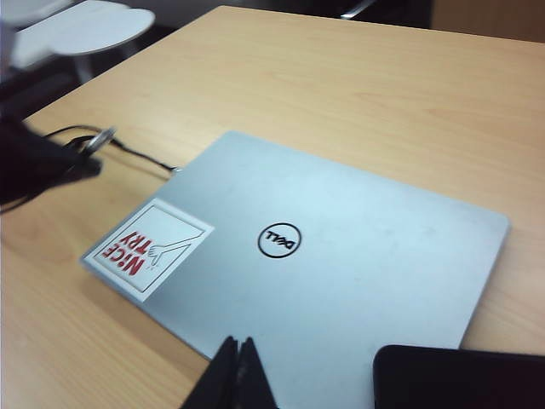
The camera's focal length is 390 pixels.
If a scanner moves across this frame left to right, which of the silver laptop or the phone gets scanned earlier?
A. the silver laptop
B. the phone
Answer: A. the silver laptop
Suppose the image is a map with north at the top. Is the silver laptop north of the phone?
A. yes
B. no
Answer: A. yes
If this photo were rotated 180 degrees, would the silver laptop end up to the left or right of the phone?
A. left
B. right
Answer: B. right
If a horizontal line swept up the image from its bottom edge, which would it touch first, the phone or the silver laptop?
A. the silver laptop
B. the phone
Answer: B. the phone
